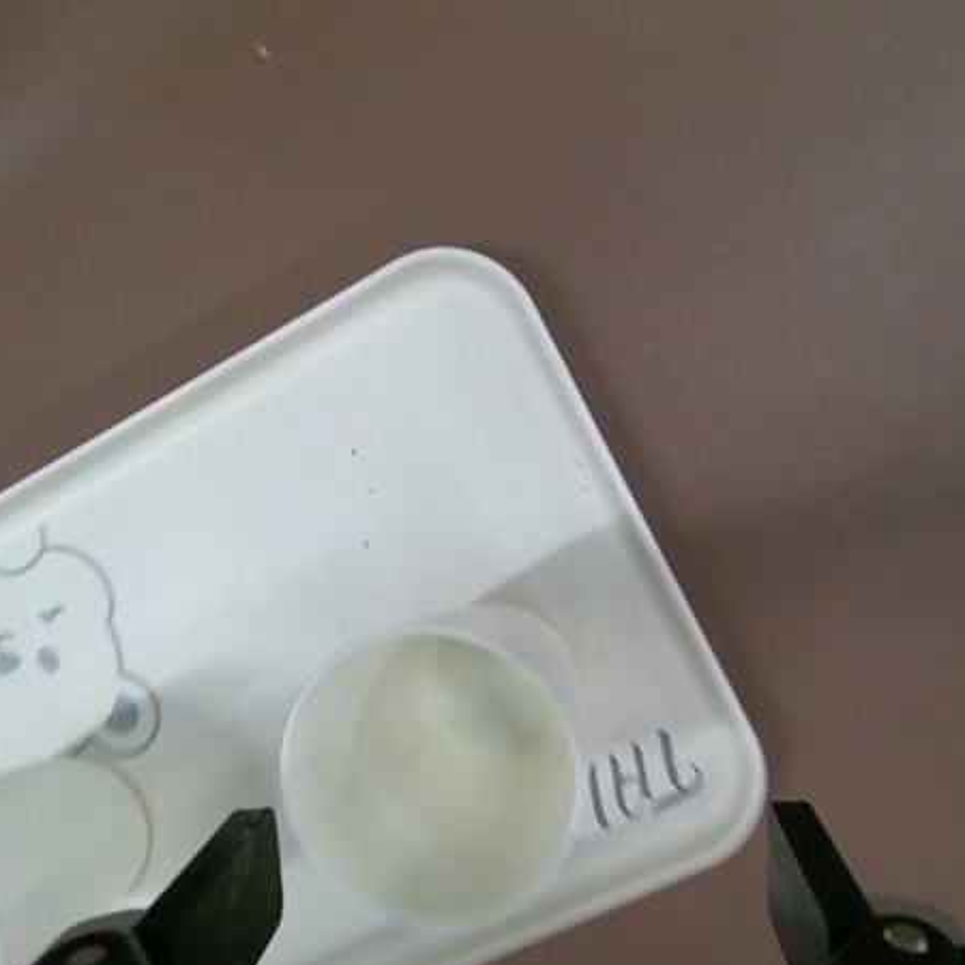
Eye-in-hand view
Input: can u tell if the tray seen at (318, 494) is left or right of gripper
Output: Left, I think.
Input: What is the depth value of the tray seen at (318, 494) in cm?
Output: Approximately 28.5cm.
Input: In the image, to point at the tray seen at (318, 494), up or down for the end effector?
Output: Up, as the camera sees it.
